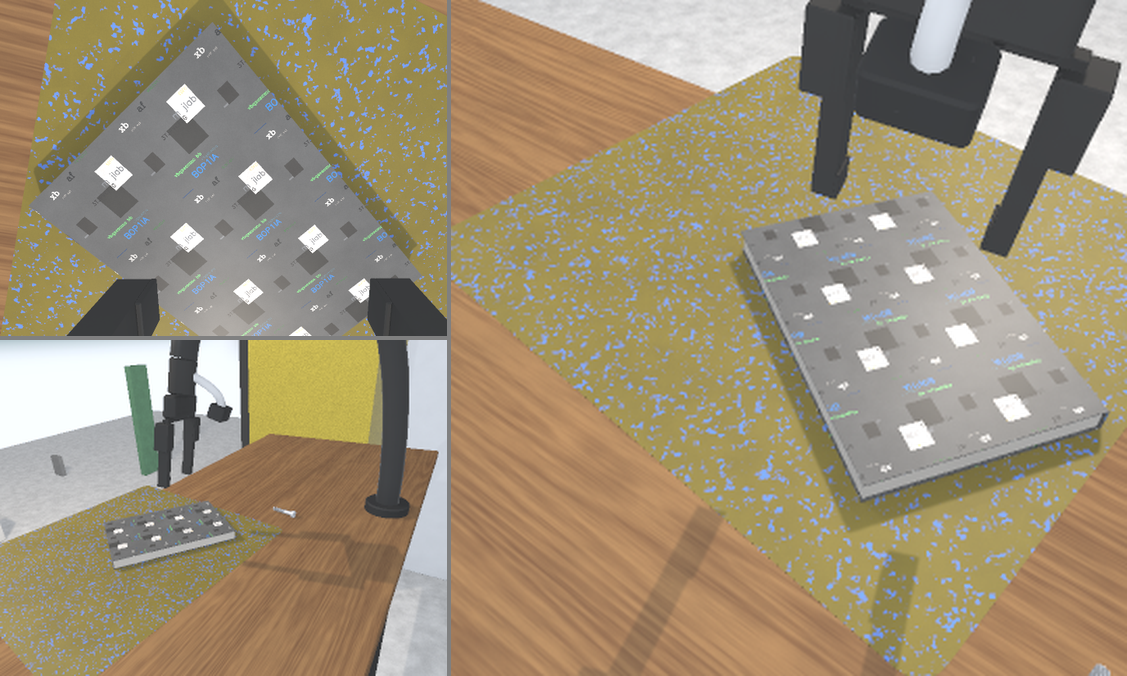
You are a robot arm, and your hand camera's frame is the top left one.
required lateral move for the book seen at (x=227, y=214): left
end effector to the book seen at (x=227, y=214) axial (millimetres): 104
